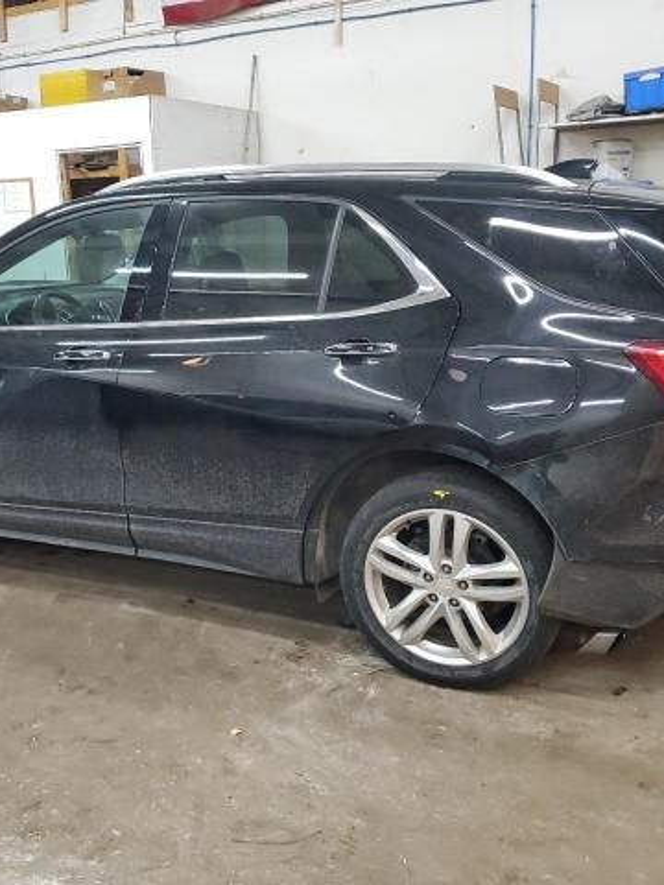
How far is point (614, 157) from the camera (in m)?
6.34
